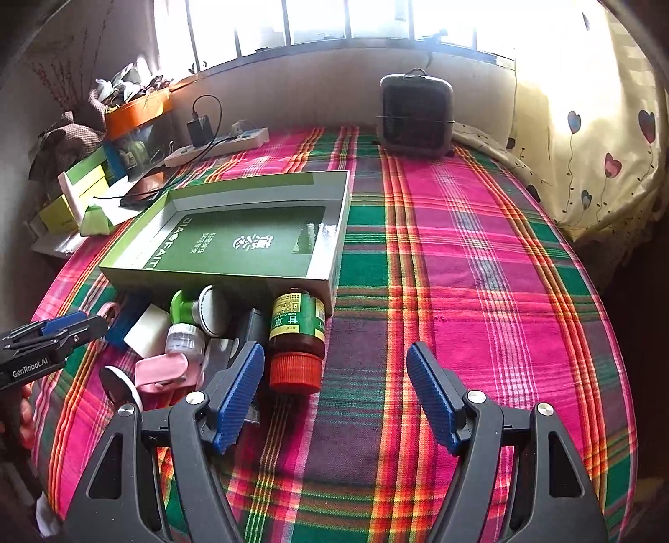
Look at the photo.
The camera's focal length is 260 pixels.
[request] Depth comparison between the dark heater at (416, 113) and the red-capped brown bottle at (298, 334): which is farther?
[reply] dark heater
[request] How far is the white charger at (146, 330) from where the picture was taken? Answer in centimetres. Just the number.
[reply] 14.9
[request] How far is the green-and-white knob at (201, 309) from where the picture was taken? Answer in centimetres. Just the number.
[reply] 14.2
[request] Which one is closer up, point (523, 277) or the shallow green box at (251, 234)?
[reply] point (523, 277)
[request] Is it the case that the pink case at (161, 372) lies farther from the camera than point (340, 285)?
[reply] No
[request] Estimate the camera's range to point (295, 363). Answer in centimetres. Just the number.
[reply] 12.1
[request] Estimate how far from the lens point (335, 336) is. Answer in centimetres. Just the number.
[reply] 16.0
